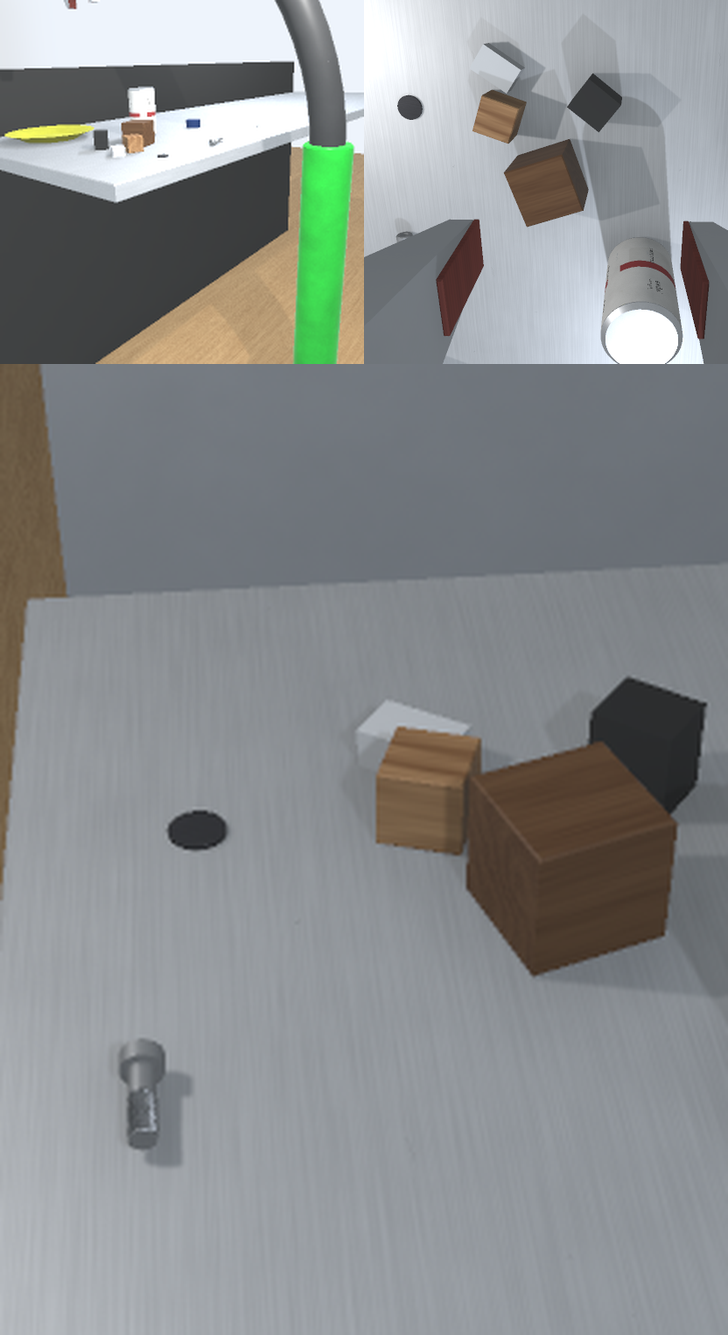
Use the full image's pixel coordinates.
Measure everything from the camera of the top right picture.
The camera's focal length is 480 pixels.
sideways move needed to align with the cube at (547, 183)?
My estimate is 4.6 centimeters to the left.

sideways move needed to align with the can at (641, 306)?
My estimate is 3.3 centimeters to the right.

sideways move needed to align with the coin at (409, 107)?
My estimate is 18.1 centimeters to the left.

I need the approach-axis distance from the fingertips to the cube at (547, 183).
Still 24.3 centimeters.

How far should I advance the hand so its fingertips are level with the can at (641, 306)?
17.2 centimeters forward.

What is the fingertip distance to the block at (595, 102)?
Distance is 25.7 centimeters.

